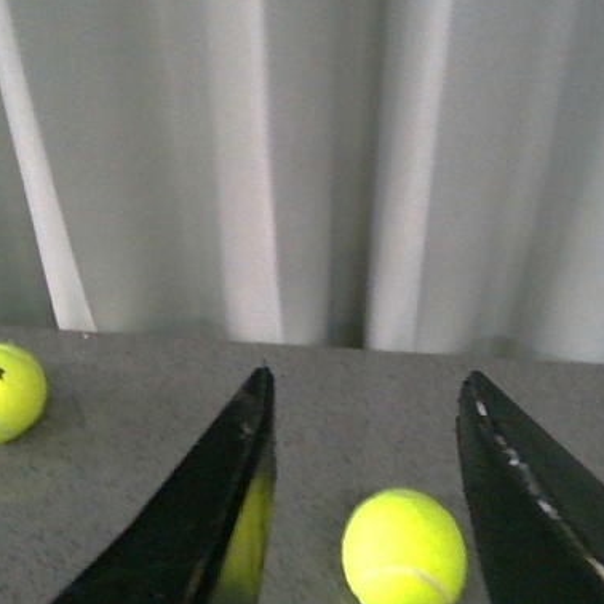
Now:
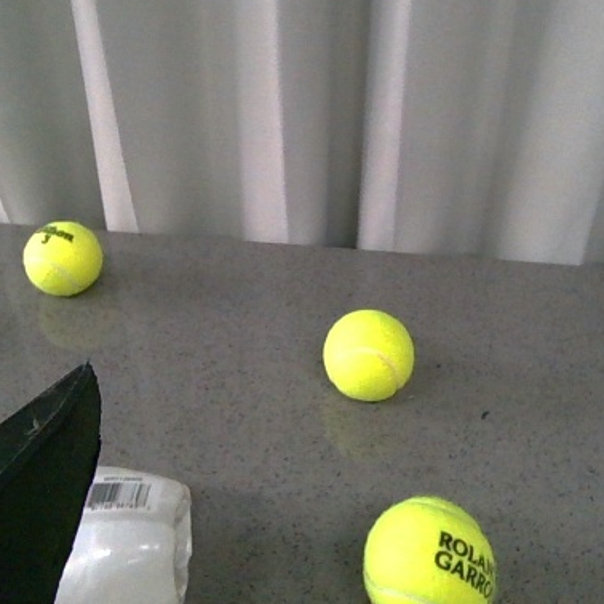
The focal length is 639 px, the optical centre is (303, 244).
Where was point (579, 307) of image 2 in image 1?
out of view
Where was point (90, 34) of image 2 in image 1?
[17, 101]
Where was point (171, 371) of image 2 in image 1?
hidden
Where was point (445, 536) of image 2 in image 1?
out of view
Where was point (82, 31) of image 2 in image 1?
[7, 97]
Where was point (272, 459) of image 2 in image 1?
out of view
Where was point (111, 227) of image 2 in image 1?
[62, 325]
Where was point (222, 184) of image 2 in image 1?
[199, 273]
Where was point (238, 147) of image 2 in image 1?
[218, 233]
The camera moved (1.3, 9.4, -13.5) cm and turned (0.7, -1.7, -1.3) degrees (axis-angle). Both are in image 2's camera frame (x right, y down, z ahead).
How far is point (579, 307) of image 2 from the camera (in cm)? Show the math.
Same point in image 1: out of view, so can't triangulate
Depth ~ 59.4 cm
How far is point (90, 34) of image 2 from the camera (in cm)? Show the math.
Same point in image 1: (17, 101)
Lens distortion: small
Without the rotation = (17, 101) rotated by (-0.7, 1.7, 1.3) degrees = (43, 105)
Shift in y = 105 - 34 = 71 px
Pixels from centre = 105 - 244 = -139 px
Depth = (focal length * move down - pixels from centre * move ahead) / shift = (639 * 9.4 - (-139) * (-13.5)) / 71 = (6006.6 - 1876.5) / 71 = 4130.1 / 71 = 58.2 cm
